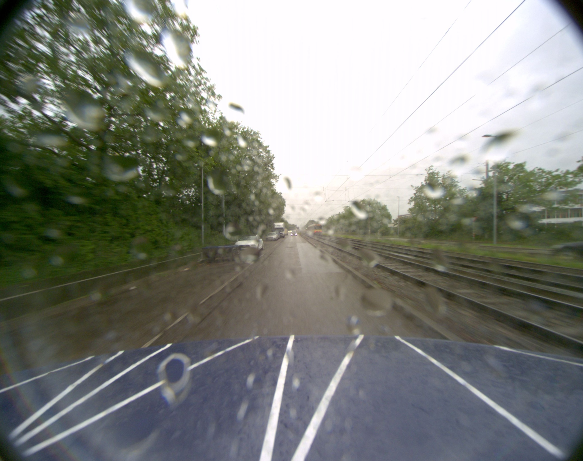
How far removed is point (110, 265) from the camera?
8.86m

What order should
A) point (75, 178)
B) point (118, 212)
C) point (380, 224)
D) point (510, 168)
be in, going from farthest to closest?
point (380, 224), point (510, 168), point (118, 212), point (75, 178)

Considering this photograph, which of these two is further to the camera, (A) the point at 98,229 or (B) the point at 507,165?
(B) the point at 507,165

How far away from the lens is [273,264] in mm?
10363

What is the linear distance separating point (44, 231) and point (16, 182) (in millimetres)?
1881

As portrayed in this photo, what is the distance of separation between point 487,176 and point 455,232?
10.1m

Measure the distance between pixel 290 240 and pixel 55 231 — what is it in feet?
90.4

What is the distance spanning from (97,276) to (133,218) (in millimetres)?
3572

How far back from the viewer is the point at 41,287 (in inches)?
257

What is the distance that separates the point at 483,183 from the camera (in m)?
28.5

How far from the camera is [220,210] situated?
27.0 metres

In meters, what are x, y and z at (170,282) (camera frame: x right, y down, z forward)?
(-4.36, 1.76, 7.32)

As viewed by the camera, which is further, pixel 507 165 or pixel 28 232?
pixel 507 165

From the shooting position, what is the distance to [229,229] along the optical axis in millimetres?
31089

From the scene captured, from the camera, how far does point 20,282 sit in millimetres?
5966

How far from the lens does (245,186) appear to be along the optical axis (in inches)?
1221

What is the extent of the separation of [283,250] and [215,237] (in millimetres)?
9532

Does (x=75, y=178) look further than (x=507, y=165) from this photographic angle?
No

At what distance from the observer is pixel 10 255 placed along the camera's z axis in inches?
258

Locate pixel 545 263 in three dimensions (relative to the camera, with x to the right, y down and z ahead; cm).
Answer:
(993, 120, 804)

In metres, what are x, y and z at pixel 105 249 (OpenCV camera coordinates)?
(-8.15, 0.72, 8.91)

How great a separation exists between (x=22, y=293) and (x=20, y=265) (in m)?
1.60

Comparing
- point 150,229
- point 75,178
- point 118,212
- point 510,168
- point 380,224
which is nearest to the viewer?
point 75,178
